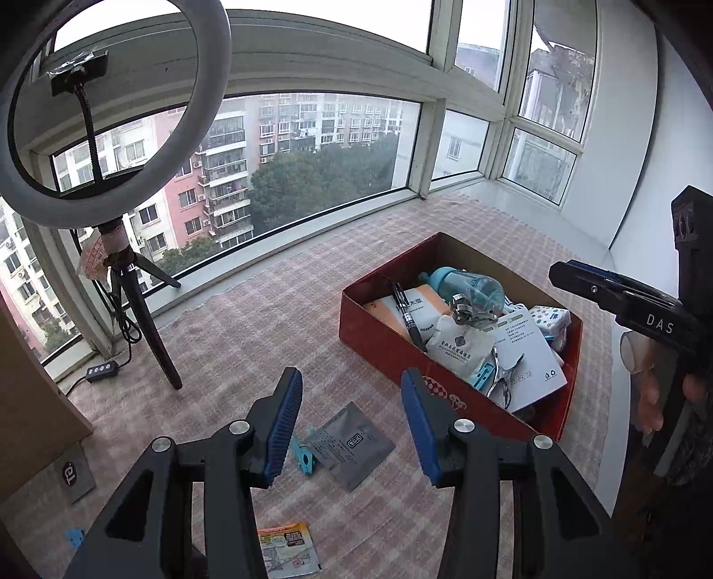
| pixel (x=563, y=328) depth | 312 mm. |
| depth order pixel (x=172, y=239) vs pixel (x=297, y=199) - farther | Pixel (x=297, y=199). |
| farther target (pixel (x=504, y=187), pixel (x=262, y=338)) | Pixel (x=504, y=187). |
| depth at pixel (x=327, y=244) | 561 mm. |
